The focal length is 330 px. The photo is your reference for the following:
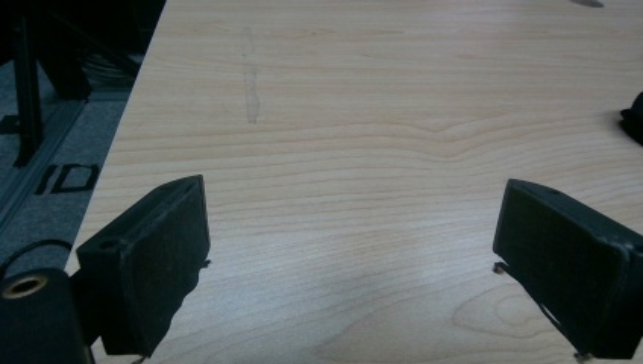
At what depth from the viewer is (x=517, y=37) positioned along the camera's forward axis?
0.355 meters

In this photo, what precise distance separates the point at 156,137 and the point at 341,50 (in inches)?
7.06

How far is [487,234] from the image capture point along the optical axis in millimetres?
165

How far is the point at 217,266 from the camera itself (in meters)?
0.142

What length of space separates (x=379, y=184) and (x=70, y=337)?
154mm

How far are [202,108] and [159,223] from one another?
166 mm

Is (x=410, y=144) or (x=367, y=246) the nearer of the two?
(x=367, y=246)

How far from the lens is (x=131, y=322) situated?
0.062 metres

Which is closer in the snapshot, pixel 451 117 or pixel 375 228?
pixel 375 228

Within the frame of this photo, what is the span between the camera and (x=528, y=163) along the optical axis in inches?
8.13

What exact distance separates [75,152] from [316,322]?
1117 millimetres

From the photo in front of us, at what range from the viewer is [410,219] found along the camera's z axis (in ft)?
0.552

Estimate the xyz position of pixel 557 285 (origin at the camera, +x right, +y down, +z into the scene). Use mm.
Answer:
(53, 23, 73)

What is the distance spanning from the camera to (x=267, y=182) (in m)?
0.177

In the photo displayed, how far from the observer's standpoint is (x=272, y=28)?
0.320 meters

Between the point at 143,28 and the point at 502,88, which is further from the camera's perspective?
the point at 143,28

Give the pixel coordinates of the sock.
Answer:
(634, 117)

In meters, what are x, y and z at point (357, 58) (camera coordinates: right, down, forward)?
(0.031, -0.109, 0.288)
